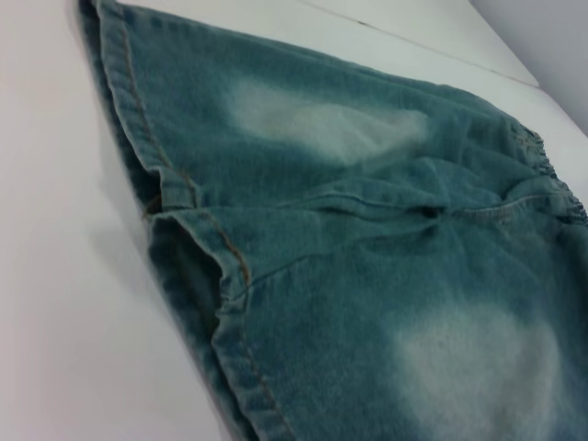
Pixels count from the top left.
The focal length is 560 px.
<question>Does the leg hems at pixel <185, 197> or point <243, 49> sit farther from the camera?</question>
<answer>Point <243, 49></answer>
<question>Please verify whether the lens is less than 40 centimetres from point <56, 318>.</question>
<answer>Yes</answer>
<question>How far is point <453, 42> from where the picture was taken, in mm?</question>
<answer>About 793 millimetres</answer>
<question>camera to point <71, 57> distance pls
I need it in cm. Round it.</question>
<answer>About 31 centimetres</answer>
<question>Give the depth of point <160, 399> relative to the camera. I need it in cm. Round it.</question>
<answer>About 21 centimetres</answer>
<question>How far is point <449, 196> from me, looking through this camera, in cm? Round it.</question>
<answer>About 43 centimetres</answer>
